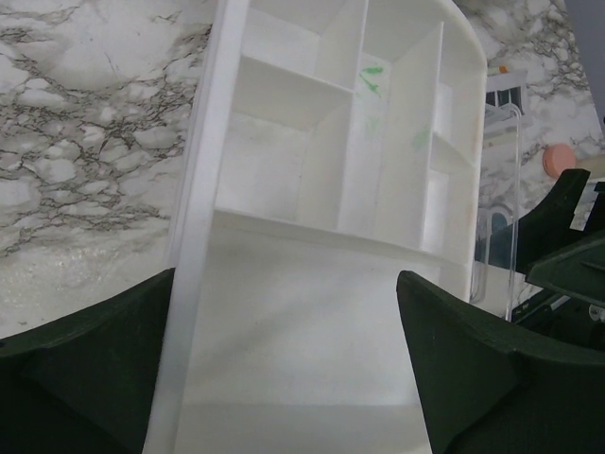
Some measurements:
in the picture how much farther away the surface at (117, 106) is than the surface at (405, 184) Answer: ~136 millimetres
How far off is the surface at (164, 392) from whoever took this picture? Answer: ~119 millimetres
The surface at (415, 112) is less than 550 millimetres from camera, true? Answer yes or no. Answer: yes
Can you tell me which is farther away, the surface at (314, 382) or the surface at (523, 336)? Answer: the surface at (314, 382)
